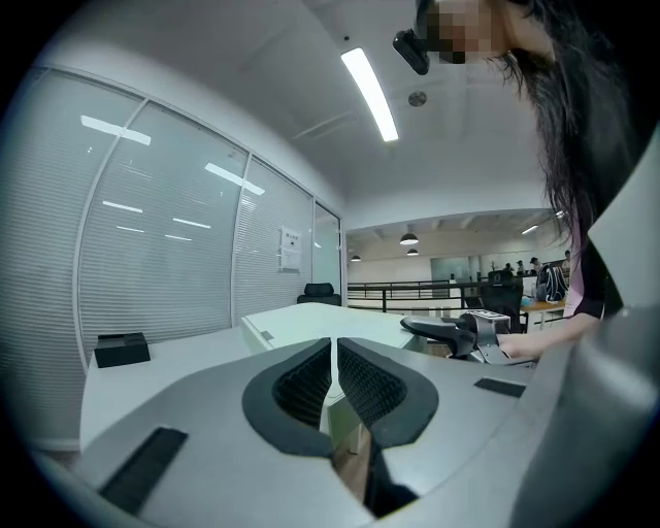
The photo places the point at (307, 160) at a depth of 2.05 metres.
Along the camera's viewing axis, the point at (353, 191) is 2.95 metres out.
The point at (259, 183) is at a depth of 1.36 metres.
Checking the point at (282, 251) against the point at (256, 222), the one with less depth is the point at (256, 222).
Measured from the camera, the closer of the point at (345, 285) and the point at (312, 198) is the point at (312, 198).
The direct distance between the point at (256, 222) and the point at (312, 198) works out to 1.05 metres.
